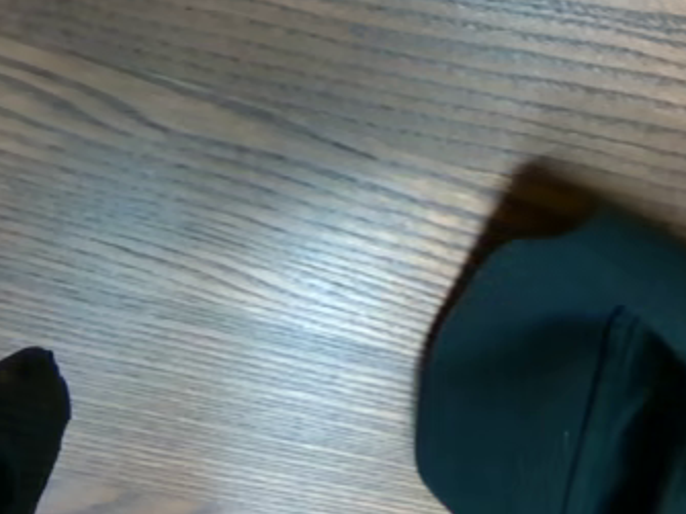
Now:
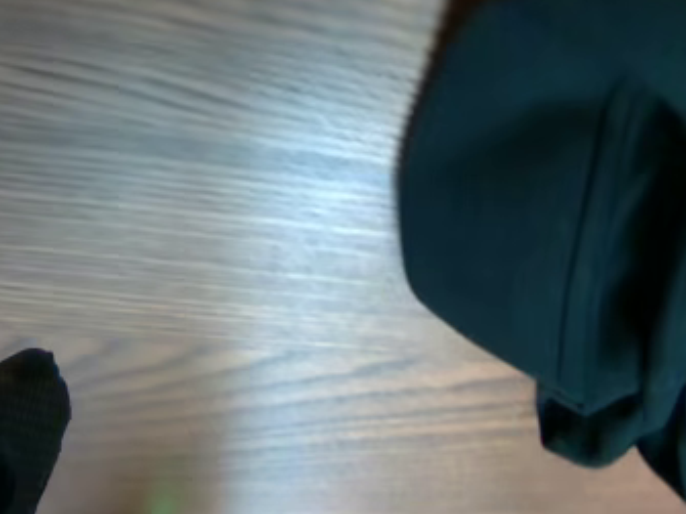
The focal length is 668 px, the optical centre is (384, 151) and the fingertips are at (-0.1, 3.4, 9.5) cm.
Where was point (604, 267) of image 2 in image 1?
[600, 478]
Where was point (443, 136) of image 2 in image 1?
[466, 336]
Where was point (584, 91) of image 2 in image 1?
[590, 310]
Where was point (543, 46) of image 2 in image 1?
[560, 275]
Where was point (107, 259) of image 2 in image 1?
[144, 414]
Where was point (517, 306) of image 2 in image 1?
[518, 506]
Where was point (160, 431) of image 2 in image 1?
out of view
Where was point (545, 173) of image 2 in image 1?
[553, 381]
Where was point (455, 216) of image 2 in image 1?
[468, 410]
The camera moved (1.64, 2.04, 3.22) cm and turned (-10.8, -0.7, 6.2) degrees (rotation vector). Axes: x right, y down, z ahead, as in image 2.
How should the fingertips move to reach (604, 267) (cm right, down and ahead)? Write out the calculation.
In image 1: (600, 478)
Lens distortion: small
Without the rotation = (600, 478) rotated by (10.8, 0.7, -6.2) degrees = (620, 311)
Disparity in y = 311 - 267 = 44 px
Pixels from centre = 311 - 151 = 160 px
Depth = (focal length · move down - pixels from centre · move ahead) / disparity = (668 · 2.04 - 160 · 3.22) / 44 = (1362.72 - 515.2) / 44 = 847.52 / 44 = 19.3 cm
Right of the camera = (x - centre x) · depth / focal length = (604 - 384) · 19.3 / 668 = 6.4 cm
Down from the camera = (y - centre y) · depth / focal length = (267 - 151) · 19.3 / 668 = 3.4 cm
Offset = (right, down, depth) - fingertips = (6.4, 3.4, 19.3) - (-0.1, 3.4, 9.5) = (6.5, 0.0, 9.8) cm
Between the fingers? no
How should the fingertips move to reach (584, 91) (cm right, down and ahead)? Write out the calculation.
In image 1: (590, 310)
Lens distortion: small
Without the rotation = (590, 310) rotated by (10.8, 0.7, -6.2) degrees = (603, 159)
Disparity in y = 159 - 91 = 68 px
Pixels from centre = 159 - 151 = 8 px
Depth = (focal length · move down - pixels from centre · move ahead) / disparity = (668 · 2.04 - 8 · 3.22) / 68 = (1362.72 - 25.76) / 68 = 1336.96 / 68 = 19.7 cm
Right of the camera = (x - centre x) · depth / focal length = (584 - 384) · 19.7 / 668 = 5.9 cm
Down from the camera = (y - centre y) · depth / focal length = (91 - 151) · 19.7 / 668 = -1.8 cm
Offset = (right, down, depth) - fingertips = (5.9, -1.8, 19.7) - (-0.1, 3.4, 9.5) = (6.0, -5.2, 10.2) cm
Between the fingers? no
